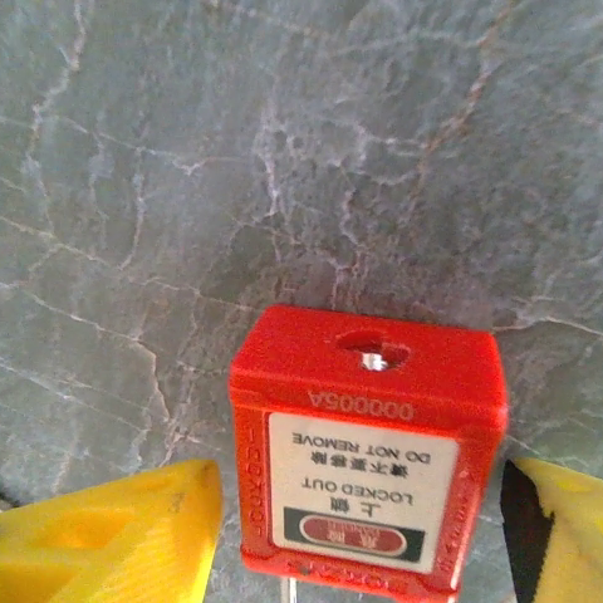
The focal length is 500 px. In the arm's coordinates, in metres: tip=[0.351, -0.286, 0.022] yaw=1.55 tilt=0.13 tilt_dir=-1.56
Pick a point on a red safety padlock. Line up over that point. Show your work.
Red safety padlock: pixel (371, 420)
Where the gripper would land: (355, 485)
Error right in the picture ≈ 0.004 m
Error up in the picture ≈ 0.028 m
Picture right, in the arm's axes = (cos(yaw), sin(yaw)) = (cos(1.55), sin(1.55)) = (0.021, 1.000)
Picture up, in the arm's axes = (-sin(yaw), cos(yaw)) = (-1.000, 0.021)
Move = error right × picture right + error up × picture up = 0.004 × (0.021, 1.000) + 0.028 × (-1.000, 0.021) = (-0.028, 0.005) m
Goal = tip + move = (0.351, -0.286) + (-0.028, 0.005) = (0.323, -0.281) m
Length of the move = √((-0.028)² + 0.005²) = 0.028 m
Lined up before moving (within 0.02 m)? 0.028 ≥ 0.02, so no
